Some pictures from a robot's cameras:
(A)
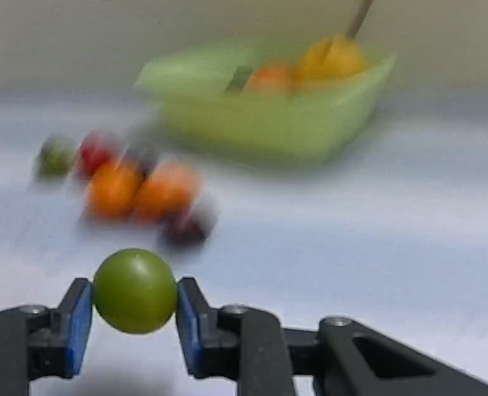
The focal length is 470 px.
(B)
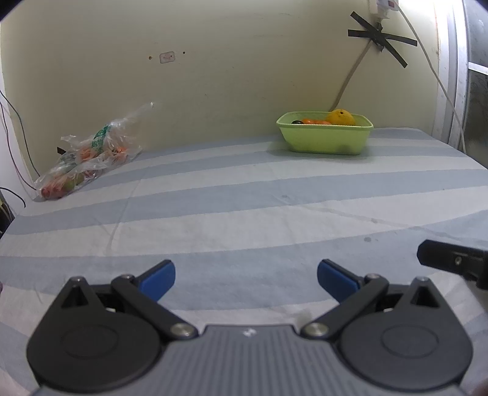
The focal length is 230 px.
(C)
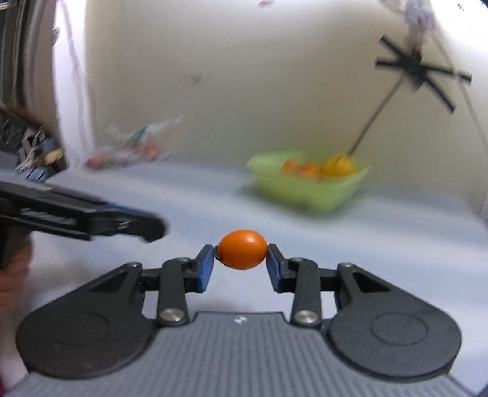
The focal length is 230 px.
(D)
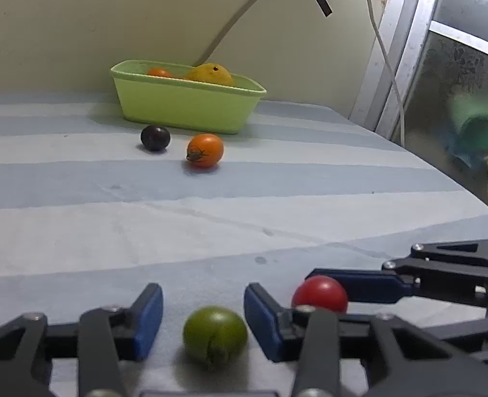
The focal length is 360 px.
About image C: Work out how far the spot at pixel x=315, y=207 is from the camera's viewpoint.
31.7 cm.
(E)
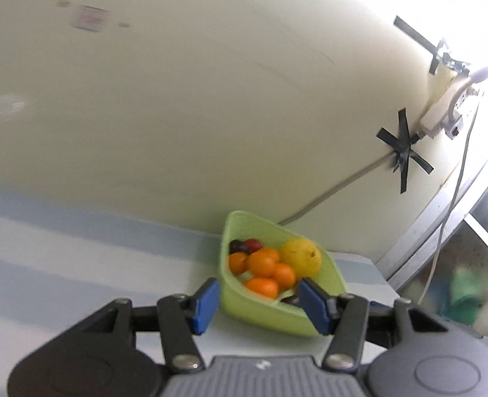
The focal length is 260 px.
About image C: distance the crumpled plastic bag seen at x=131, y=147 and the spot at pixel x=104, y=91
30.8 cm.
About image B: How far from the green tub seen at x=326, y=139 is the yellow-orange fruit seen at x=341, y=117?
10.6 cm.
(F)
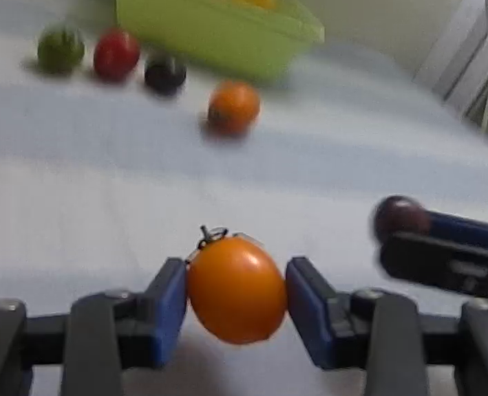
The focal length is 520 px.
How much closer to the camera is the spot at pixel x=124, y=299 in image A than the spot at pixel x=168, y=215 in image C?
19.4 cm.
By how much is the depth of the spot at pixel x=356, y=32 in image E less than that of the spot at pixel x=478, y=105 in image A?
15.3 cm.
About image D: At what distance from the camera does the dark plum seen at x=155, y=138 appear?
30.3 cm.
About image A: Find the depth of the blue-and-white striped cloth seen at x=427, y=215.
26.1 cm.
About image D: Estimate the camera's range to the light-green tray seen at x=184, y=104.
36.1 cm.
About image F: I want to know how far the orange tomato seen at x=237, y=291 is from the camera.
14.2 cm.
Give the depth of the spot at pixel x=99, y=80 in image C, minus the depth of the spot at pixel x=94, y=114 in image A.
21.1 cm.
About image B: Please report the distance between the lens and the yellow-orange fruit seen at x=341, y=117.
40.5 cm.
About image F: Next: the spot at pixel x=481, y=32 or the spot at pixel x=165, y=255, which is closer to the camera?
The spot at pixel x=165, y=255.
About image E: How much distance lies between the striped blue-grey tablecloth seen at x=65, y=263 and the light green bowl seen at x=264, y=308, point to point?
21.0 cm.
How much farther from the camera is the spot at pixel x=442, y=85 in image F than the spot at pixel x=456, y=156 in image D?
12.1 cm.
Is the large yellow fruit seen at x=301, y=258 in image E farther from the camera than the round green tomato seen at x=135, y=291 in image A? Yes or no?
Yes.
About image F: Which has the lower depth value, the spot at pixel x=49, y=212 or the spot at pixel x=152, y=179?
The spot at pixel x=49, y=212.
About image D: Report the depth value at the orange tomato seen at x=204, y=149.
29.3 cm.
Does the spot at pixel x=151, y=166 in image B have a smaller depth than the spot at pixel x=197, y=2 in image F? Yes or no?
No.
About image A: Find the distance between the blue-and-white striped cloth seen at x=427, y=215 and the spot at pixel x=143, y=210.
16.4 cm.
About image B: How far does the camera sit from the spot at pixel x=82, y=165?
37.7 cm.
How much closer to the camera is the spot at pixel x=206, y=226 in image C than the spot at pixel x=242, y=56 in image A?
16.3 cm.
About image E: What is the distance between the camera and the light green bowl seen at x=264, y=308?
23.8 cm.
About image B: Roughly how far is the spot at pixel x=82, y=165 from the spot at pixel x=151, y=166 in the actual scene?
16.0 cm.
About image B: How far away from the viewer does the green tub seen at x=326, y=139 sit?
35.0 cm.
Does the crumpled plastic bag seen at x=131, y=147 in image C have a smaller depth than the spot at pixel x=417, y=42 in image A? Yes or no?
No.
